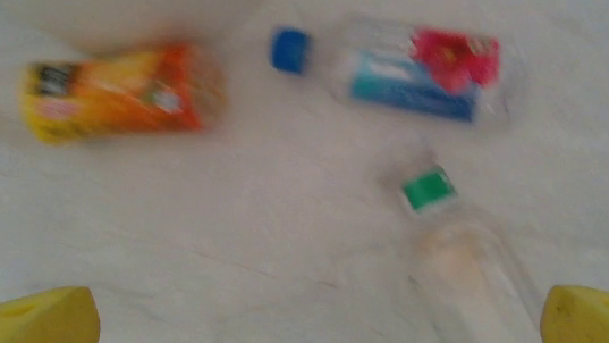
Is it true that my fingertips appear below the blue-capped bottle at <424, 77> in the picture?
Yes.
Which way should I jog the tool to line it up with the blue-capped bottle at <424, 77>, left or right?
Right.
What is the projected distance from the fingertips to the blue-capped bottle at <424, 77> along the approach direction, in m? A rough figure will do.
0.19 meters.
